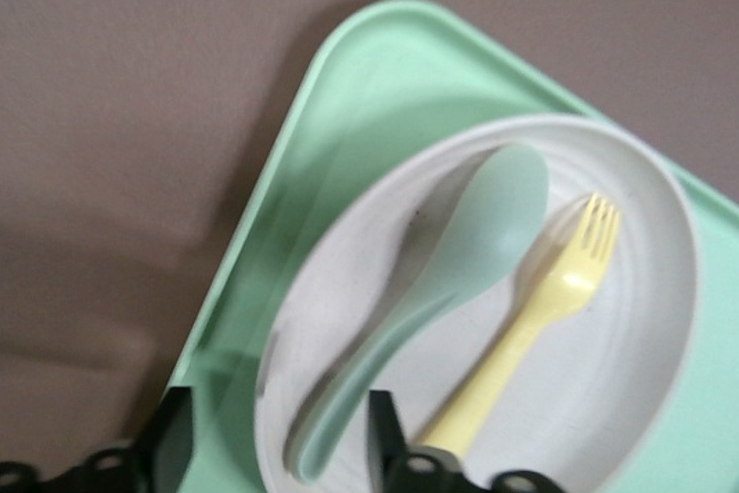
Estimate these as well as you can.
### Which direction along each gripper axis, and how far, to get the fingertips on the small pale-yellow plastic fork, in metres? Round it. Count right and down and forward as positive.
[0.11, -0.04, 0.05]

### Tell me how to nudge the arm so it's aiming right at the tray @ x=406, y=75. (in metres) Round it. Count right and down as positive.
[0.04, -0.11]

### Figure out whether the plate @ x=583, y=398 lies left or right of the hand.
right

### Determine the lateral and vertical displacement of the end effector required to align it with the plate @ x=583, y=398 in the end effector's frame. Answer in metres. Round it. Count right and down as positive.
[0.14, 0.02]

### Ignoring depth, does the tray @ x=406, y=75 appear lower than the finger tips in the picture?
no

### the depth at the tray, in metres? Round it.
0.18

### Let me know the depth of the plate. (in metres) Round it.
0.25

